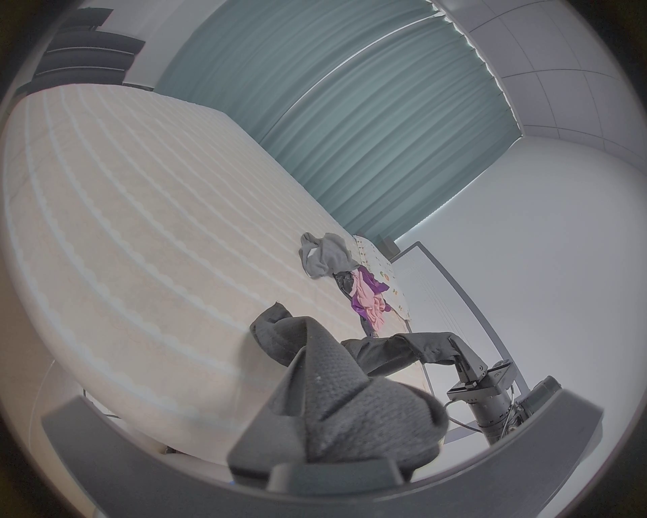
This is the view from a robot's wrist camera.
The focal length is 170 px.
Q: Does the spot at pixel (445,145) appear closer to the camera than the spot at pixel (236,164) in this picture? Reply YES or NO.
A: NO
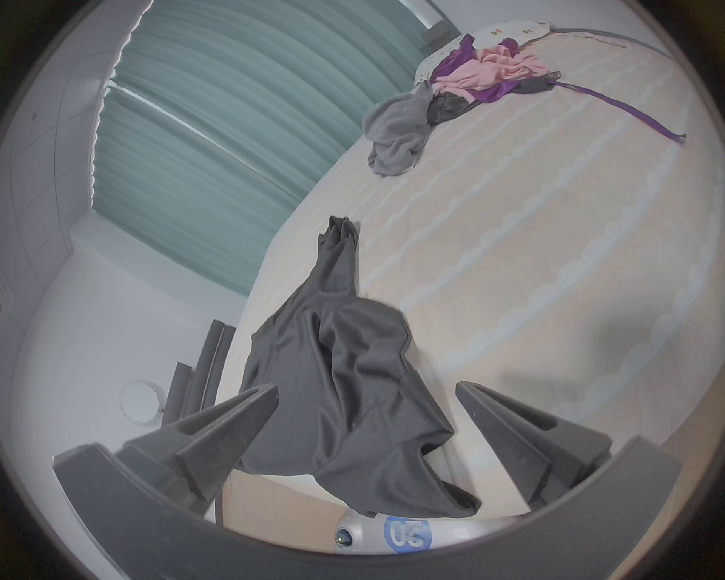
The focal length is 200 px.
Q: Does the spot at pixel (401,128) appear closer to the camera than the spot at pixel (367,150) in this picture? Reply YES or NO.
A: YES
